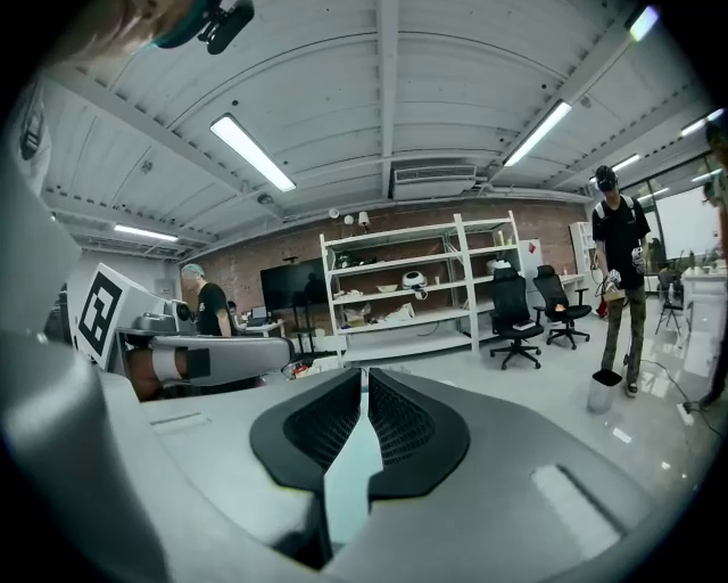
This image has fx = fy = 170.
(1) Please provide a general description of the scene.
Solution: The photo shows a bright indoor workspace with a white ceiling, long ceiling lights and a glossy floor, seen through a wide-angle lens with a gripper in the foreground. White shelves holding assorted items stand toward the back, with black office chairs and a large dark screen nearby. One person in dark clothing stands on the right, and another is visible on the left.
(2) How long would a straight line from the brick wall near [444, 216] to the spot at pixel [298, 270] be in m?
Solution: around 2.66 m
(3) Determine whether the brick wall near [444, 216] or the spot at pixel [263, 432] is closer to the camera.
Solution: the spot at pixel [263, 432]
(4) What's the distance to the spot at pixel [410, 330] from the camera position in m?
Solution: around 2.81 m
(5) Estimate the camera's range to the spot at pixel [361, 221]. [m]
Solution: around 2.35 m
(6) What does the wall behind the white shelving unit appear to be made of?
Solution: The wall appears to be made of brick.
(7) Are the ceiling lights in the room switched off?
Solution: No, the ceiling lights are switched on.
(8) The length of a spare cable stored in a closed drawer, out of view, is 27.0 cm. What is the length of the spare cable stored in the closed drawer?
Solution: The spare cable is 27.0 cm long.
